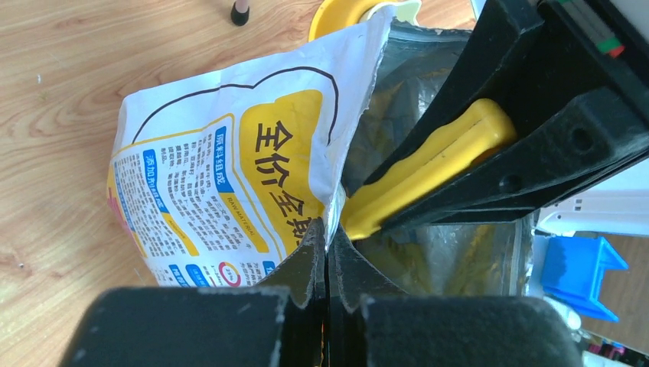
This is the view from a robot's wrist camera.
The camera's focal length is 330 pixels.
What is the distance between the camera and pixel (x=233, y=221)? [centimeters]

Approximately 16.8 cm.

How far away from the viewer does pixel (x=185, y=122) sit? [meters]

0.178 m.

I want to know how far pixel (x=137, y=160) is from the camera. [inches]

Pixel (x=137, y=160) sits about 7.7 in away.

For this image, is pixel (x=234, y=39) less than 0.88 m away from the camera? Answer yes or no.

Yes.

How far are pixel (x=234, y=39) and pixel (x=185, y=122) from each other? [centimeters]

The distance is about 24.4 cm.

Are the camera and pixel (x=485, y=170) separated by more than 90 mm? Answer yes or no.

Yes.

